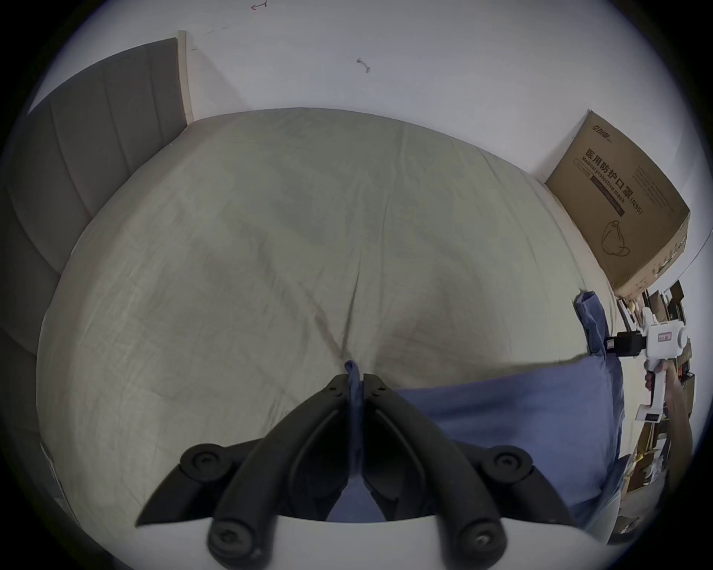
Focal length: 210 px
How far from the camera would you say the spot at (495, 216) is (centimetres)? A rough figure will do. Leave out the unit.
31

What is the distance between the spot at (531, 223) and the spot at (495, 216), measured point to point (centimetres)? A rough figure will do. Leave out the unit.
14

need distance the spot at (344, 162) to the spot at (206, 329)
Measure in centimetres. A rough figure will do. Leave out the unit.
30

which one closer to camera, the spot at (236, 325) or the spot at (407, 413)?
spot at (407, 413)

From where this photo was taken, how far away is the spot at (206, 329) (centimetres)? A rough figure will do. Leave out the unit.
14

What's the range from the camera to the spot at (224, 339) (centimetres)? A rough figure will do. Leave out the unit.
14

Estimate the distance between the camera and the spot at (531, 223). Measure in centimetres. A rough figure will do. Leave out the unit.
34

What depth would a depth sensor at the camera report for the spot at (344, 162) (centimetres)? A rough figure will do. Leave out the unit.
30

